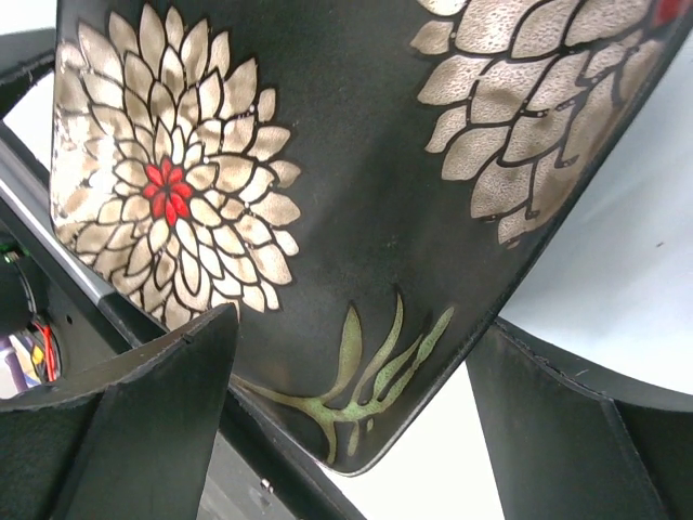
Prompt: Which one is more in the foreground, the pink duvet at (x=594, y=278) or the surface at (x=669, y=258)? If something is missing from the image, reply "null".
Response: null

